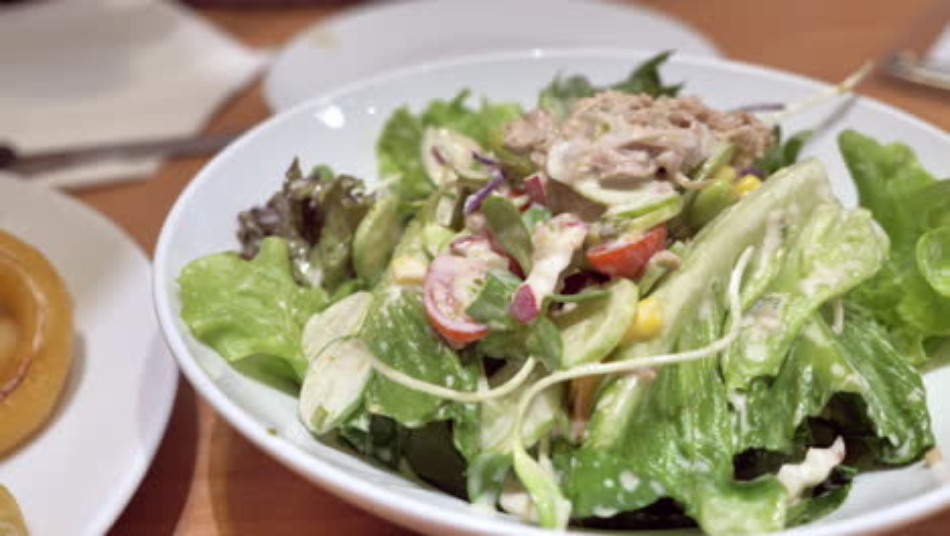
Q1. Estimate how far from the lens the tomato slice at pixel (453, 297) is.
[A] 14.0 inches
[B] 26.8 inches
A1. A

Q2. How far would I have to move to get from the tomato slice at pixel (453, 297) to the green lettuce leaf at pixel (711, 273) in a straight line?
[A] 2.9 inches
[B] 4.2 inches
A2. A

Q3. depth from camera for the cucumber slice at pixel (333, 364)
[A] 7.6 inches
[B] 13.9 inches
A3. B

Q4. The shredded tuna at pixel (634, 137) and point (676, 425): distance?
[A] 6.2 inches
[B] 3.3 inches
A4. B

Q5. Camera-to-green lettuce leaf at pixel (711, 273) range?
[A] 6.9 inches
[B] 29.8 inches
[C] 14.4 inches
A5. C

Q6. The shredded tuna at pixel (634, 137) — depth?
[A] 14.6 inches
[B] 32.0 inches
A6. A

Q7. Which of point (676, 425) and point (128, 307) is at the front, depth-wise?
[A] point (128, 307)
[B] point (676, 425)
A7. B

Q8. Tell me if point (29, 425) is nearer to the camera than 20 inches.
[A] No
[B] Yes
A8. B

